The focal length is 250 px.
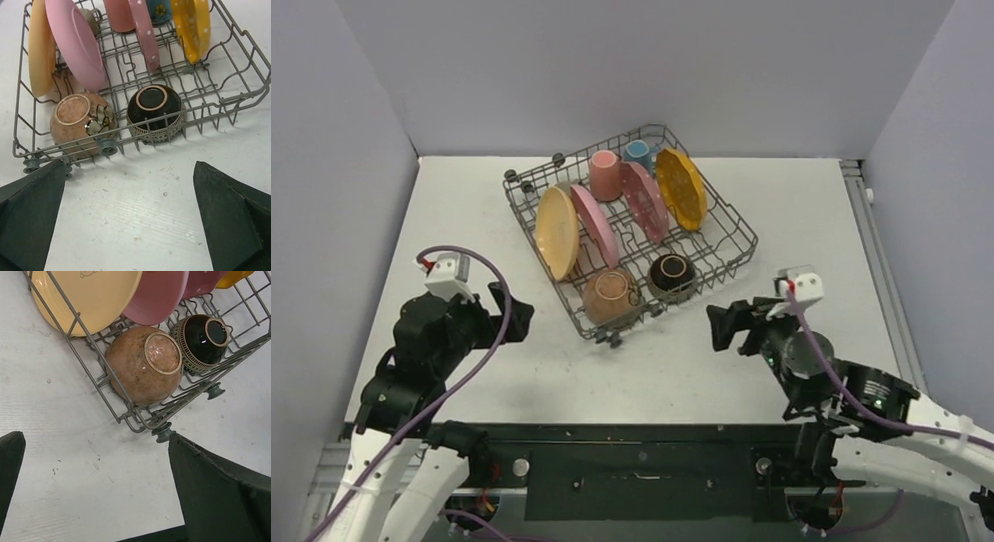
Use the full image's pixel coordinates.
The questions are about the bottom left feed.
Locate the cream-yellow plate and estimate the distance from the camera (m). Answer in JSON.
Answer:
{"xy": [92, 296], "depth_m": 0.328}

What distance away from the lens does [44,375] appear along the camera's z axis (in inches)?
13.73

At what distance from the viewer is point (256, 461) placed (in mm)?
520

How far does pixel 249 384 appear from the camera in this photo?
1.844 ft

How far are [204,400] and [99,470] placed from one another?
25.0 cm

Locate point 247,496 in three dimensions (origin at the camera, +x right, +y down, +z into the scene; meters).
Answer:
(0.030, 0.024, 0.070)

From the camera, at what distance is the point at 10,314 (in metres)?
0.343

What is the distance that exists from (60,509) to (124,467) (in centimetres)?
11.3

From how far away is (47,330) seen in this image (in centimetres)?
36.6

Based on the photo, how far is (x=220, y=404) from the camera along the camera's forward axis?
19.99 inches

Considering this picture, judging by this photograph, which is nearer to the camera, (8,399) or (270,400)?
(8,399)

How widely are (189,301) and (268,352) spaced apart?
9.54 inches

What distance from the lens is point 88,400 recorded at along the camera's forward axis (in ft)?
1.228

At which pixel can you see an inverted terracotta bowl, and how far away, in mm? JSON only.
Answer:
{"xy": [142, 364], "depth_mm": 348}

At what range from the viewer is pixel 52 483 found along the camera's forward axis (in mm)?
322

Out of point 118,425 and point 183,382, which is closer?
point 118,425

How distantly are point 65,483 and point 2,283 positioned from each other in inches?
12.30

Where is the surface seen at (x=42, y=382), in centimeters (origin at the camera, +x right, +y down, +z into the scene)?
(-13.7, -3.5, 34.5)

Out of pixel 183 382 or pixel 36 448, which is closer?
pixel 36 448

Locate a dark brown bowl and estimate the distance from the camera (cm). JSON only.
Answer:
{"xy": [202, 336], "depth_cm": 43.3}
